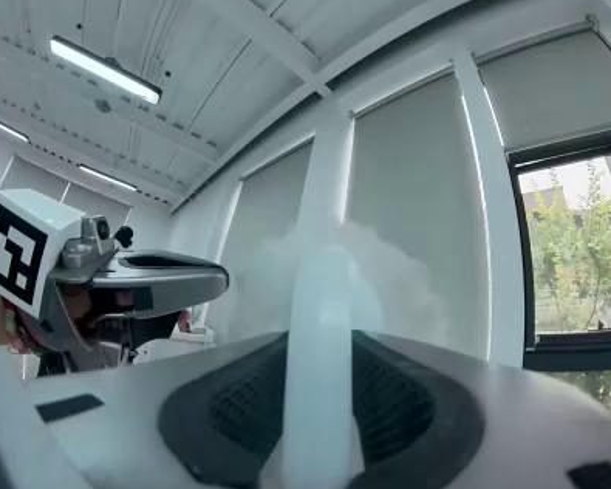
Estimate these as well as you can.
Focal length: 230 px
Q: Let me check the distance from pixel (254, 214) to pixel (522, 212).
a. 2.1 meters b. 3.7 meters
A: a
Q: Need depth of pixel (254, 214) from the camera.
a. 0.5 meters b. 2.3 meters c. 0.8 meters d. 1.4 meters
A: b
Q: Find the real distance, not the image one, between pixel (200, 246) and pixel (183, 104).
a. 1.8 meters b. 0.5 meters c. 0.9 meters
A: a
Q: Estimate how far from the lens pixel (336, 181) is.
a. 2.2 meters b. 1.4 meters
A: b
Q: Let me check the distance from pixel (336, 181) to pixel (532, 205).
a. 1.9 meters b. 1.0 meters c. 0.5 meters d. 0.3 meters
A: b
Q: Could you check which is nearer to the camera, pixel (200, 246) or pixel (522, 212)?
a. pixel (522, 212) b. pixel (200, 246)
A: a
Q: Guess how far pixel (183, 104) is from the lens.
a. 2.1 meters b. 1.0 meters
A: a
Q: Tell me how far into the scene pixel (532, 205) sits, measured from the camera.
a. 1.4 meters b. 0.7 meters
A: b
